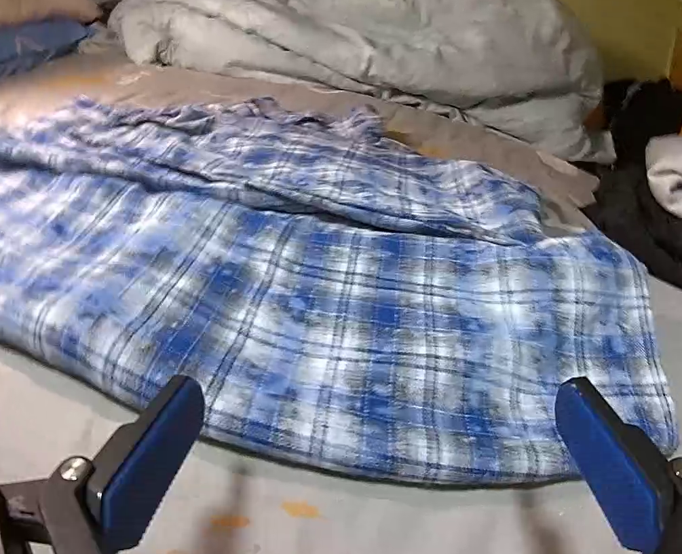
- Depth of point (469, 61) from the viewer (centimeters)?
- It's about 63.4cm away.
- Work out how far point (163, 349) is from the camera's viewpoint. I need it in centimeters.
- It's roughly 15.3cm from the lens.
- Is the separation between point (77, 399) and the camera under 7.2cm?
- no
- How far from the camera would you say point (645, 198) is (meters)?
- Approximately 0.300m.
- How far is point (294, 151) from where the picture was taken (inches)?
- It's roughly 14.6in from the lens.
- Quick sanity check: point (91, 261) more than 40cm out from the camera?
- no
